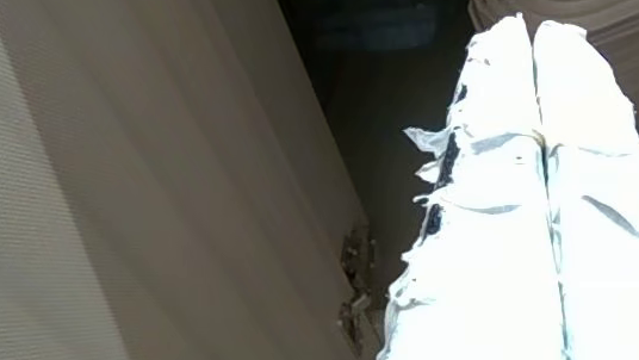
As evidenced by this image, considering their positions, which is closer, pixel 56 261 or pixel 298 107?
pixel 56 261

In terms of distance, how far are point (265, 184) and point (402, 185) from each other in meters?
0.365

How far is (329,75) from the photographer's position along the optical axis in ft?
3.325

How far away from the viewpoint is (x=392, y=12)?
1037 millimetres

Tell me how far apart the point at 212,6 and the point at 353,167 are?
0.465m

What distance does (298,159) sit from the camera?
1.932 feet

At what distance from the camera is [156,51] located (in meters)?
0.402

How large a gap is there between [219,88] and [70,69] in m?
0.130

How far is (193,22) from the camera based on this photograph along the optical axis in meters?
0.436

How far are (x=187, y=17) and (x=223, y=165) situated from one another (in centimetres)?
8.8

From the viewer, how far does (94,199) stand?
0.359m

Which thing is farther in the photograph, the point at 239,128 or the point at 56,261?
the point at 239,128

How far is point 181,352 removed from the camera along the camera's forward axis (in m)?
0.424

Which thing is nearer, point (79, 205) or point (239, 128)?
point (79, 205)

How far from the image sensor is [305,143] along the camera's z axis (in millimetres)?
603

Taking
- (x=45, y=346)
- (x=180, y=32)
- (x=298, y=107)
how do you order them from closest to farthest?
(x=45, y=346) → (x=180, y=32) → (x=298, y=107)

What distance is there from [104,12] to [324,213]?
315 mm

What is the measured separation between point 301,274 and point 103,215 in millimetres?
233

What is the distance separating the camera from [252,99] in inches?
19.91

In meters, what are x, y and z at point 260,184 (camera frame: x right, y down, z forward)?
(-0.035, 0.001, 0.515)

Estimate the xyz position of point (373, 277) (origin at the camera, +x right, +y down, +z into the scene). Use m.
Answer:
(0.054, 0.090, 0.745)

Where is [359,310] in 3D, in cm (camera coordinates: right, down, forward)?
(3.7, 11.2, 69.1)

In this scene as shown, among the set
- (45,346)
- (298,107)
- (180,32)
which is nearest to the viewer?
(45,346)
